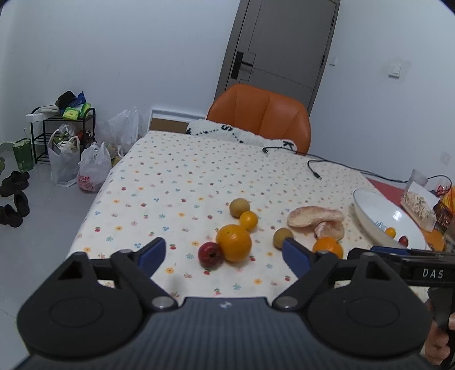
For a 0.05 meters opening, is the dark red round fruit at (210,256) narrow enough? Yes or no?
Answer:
Yes
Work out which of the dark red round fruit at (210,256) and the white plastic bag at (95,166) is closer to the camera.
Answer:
Pretty sure it's the dark red round fruit.
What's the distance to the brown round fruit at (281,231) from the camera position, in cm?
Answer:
About 25.4 centimeters.
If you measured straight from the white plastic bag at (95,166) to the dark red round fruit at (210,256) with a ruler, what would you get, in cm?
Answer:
Just about 134.4 centimeters.
